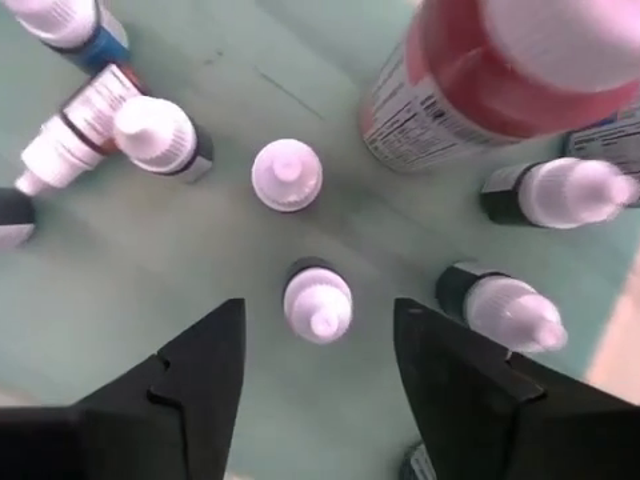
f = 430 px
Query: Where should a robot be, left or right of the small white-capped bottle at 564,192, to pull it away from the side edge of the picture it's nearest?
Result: Left.
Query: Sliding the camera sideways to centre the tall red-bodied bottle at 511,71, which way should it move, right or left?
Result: Right.
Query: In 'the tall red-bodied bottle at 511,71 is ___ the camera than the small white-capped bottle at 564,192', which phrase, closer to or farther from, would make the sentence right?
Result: Closer to.
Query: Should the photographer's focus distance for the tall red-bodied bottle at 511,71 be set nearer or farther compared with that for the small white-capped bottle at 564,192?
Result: Nearer.
